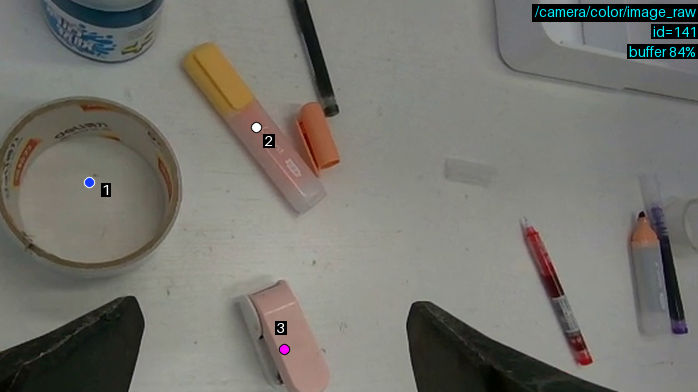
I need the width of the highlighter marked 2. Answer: ~0.9 in
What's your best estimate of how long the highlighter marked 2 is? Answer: ~4.6 in
